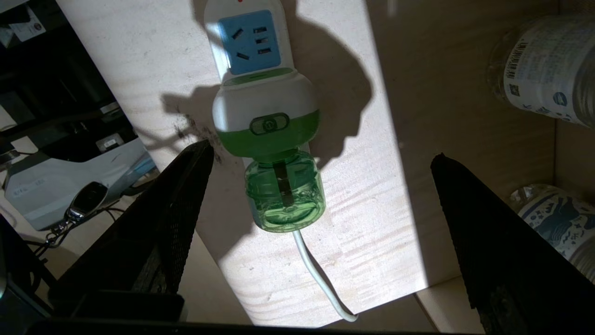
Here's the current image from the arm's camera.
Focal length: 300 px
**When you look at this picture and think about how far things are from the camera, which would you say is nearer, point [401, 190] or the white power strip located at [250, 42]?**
the white power strip located at [250, 42]

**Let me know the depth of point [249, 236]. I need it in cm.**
28.8 centimeters

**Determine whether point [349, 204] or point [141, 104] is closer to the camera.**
point [141, 104]

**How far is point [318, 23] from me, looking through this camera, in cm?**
22.5 centimeters

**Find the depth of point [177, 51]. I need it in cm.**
21.5 centimeters

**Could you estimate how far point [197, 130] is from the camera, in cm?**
23.9 centimeters

